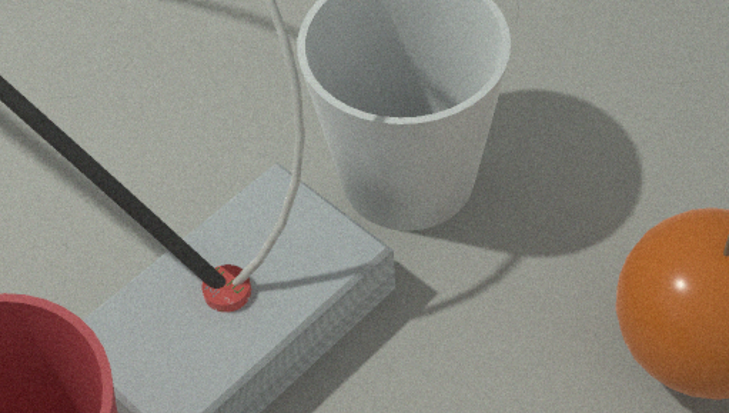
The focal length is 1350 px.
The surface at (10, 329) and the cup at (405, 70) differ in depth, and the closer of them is the surface at (10, 329).
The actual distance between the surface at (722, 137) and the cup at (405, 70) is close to 5.5 in.
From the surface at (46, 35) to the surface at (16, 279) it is 5.3 in.
